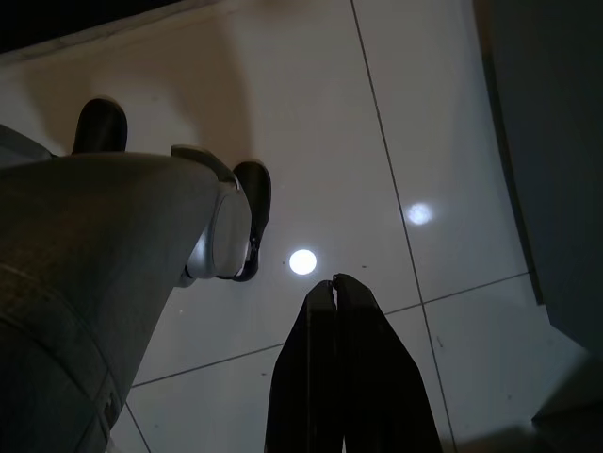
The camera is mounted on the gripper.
extra camera distance the point at column 457, row 368 compared to the point at column 193, row 27 (centimeters) = 13
sensor-to-point at column 431, row 296 distance (centimeters) = 68
camera range to the point at column 517, row 222 (centimeters) = 67
viewer distance to the point at column 436, row 277 (centimeters) = 67
greater camera distance (the point at column 494, row 293, the point at column 39, row 412) = point at column 494, row 293
3D distance between the point at column 431, row 296 and the point at column 494, row 293 (centimeters) = 11
